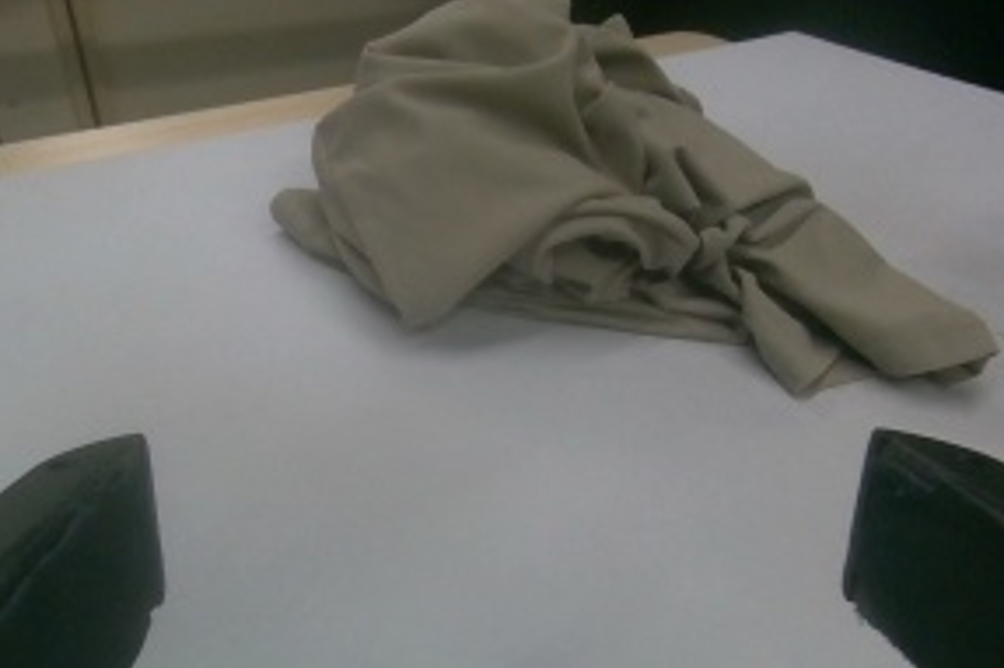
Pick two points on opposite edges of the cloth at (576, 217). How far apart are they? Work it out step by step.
Real size ≈ 20.7 cm
Edges: (362, 60), (813, 391)
Apparent size = √((813 - 362)² + (391 - 60)²) = 559 px
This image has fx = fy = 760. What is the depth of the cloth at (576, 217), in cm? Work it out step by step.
Depth = focal length × real size / apparent size = 760 × 20.7 / 559 = 28.1 cm
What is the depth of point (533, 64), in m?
0.26
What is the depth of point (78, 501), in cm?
7.6
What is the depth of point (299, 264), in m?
0.31
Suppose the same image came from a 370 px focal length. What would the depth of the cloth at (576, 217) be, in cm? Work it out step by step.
Depth = focal length × real size / apparent size = 370 × 20.7 / 559 = 13.7 cm
